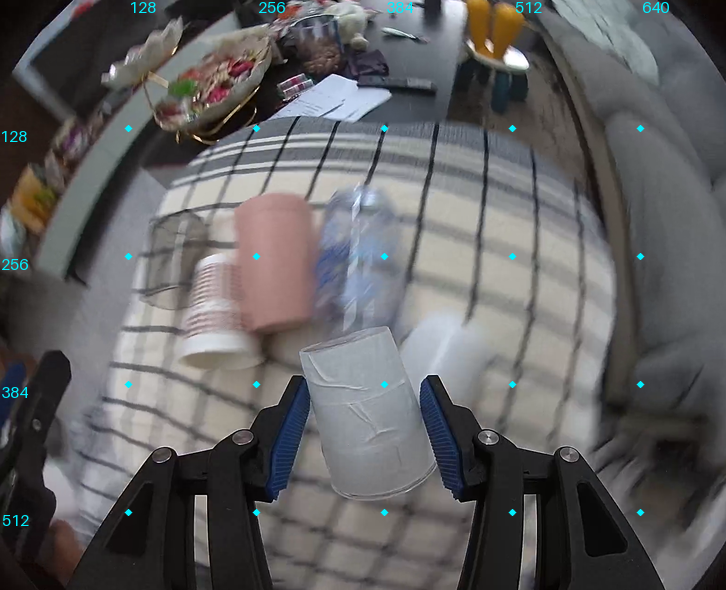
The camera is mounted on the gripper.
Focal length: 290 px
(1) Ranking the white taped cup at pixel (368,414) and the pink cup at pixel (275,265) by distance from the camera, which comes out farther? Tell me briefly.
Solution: The pink cup lies farther out.
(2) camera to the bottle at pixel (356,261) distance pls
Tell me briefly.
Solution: Roughly 19.5cm from the viewpoint.
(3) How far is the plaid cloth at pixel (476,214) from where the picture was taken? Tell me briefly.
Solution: I'd say 26.3cm.
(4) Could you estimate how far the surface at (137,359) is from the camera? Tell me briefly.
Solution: The camera is 26.5cm from the surface at (137,359).
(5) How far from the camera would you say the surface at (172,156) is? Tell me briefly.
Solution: Somewhere near 49.3cm.
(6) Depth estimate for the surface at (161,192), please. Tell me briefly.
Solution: It's about 59.8cm away.
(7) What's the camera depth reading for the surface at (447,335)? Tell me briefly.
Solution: Estimated at 18.0cm.
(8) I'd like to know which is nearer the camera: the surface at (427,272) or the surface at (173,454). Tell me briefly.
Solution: The surface at (173,454) is closer to the camera.
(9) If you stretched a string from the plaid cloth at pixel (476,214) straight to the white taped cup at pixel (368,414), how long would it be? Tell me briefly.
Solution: Approximately 23.6cm.
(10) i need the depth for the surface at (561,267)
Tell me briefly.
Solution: Maybe 23.9cm.
